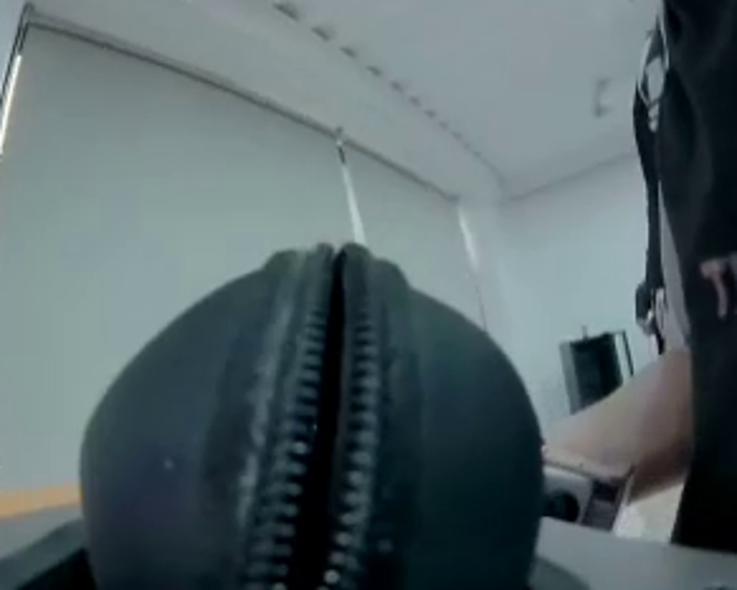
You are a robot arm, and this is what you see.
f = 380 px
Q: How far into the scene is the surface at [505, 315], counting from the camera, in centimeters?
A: 342.4 centimeters
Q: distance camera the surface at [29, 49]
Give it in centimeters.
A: 82.5 centimeters
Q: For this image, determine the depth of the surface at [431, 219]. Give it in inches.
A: 120.9 inches
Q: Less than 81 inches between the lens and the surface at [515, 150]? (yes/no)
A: no
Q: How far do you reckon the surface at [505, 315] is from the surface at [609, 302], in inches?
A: 41.2 inches
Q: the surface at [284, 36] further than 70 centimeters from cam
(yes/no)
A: yes
